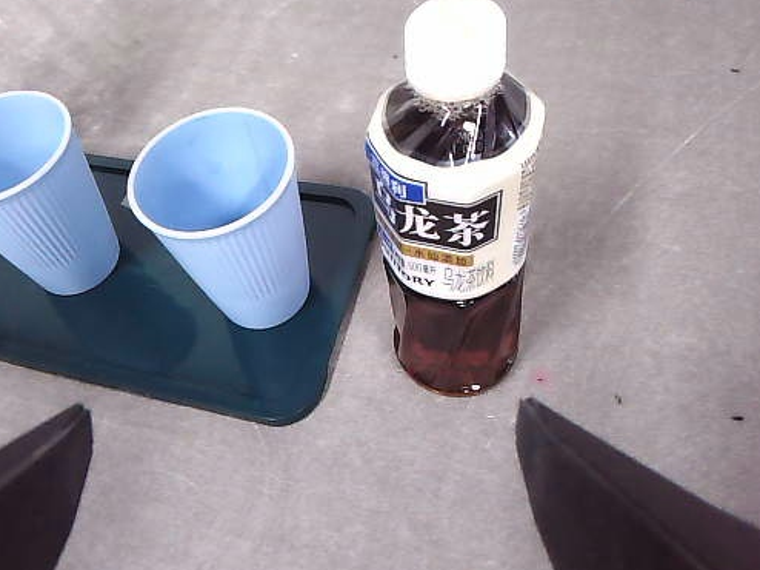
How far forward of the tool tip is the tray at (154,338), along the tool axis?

~261mm

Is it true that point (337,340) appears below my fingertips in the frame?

no

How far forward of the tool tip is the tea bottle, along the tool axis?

~123mm

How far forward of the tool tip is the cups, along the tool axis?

~236mm

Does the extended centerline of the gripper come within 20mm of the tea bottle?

no

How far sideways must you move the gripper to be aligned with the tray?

88mm left

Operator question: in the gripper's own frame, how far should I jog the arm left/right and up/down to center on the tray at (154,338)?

88mm left; 120mm down

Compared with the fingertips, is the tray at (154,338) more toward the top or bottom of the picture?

top

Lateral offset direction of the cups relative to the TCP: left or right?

left

